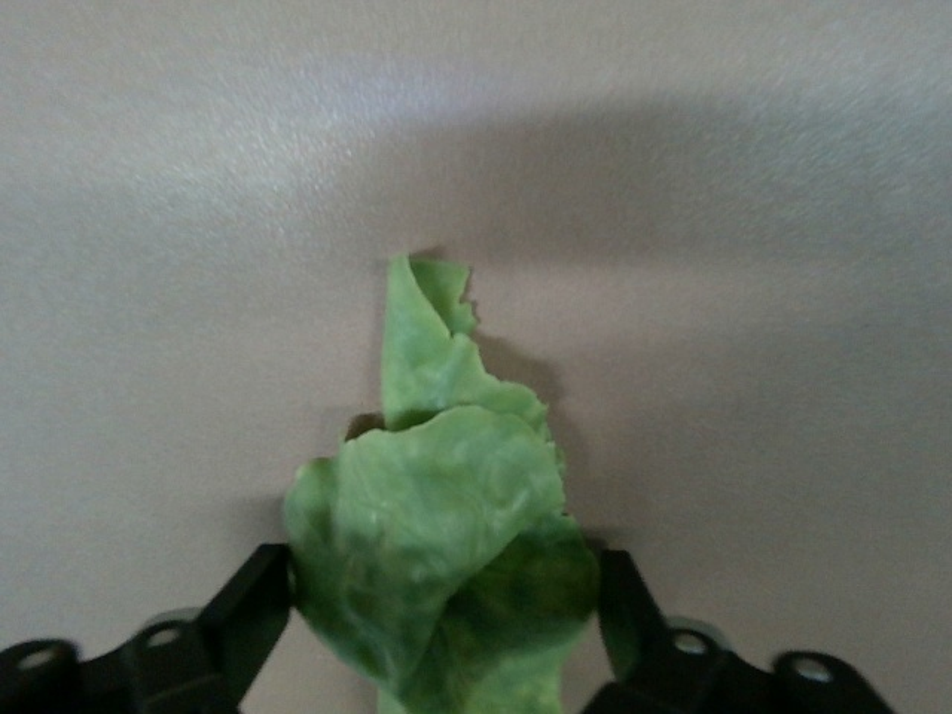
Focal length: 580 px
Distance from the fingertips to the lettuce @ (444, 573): 4.9 centimeters.
